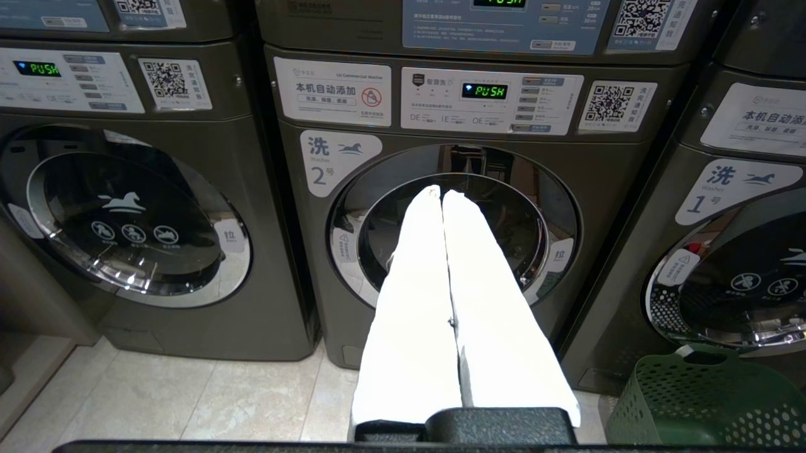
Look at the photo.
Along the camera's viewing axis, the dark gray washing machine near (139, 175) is 0.845 meters out.
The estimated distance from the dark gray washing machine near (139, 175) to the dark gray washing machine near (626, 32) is 0.913 meters.
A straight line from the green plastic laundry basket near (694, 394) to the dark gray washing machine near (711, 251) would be 0.532 meters long.
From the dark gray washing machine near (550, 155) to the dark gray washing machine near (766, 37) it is 0.322 meters.
